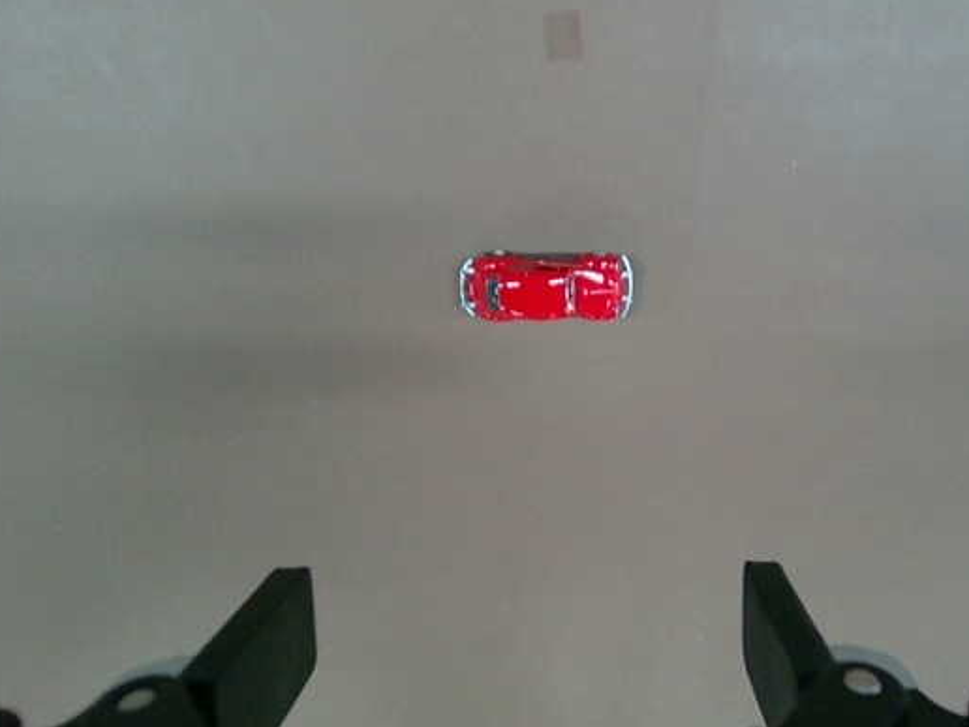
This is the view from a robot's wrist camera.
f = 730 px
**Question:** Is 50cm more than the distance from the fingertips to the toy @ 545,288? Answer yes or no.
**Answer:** yes

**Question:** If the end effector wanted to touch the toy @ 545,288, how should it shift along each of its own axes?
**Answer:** left 1.2cm, up 4.4cm, forward 32.5cm

